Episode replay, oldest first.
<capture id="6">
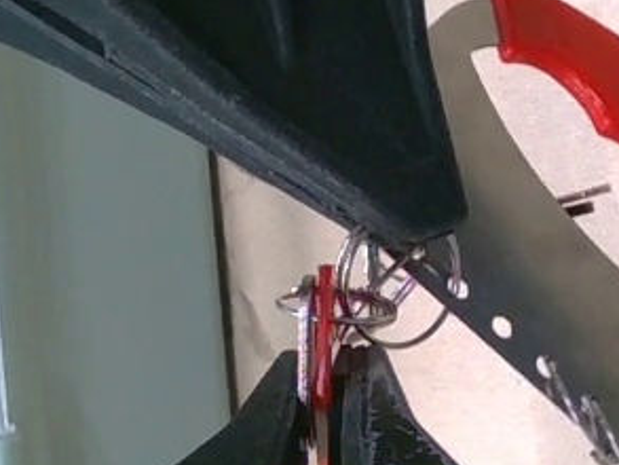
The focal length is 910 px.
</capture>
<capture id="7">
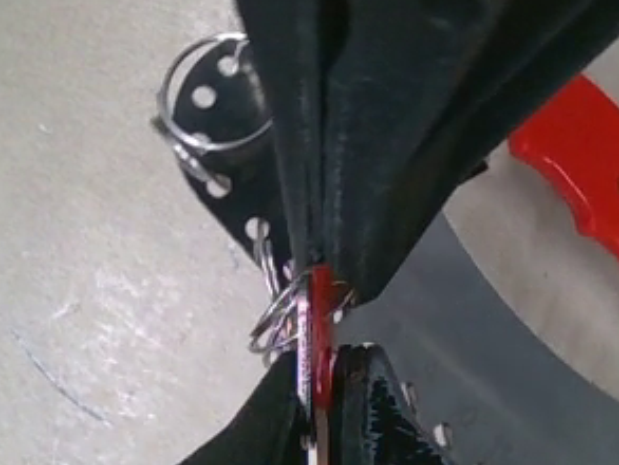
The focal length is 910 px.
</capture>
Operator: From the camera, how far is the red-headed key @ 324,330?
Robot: Roughly 5.0 inches.
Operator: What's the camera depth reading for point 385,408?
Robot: It's 4.5 inches away.
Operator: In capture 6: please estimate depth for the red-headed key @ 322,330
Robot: Roughly 5.1 inches from the viewpoint.
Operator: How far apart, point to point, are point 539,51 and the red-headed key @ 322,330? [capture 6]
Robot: Roughly 3.0 inches.
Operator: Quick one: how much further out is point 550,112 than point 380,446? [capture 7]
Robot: Roughly 3.8 inches.
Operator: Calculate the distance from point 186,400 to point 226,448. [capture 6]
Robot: My estimate is 11.1 inches.
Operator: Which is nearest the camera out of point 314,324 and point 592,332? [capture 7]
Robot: That's point 314,324.
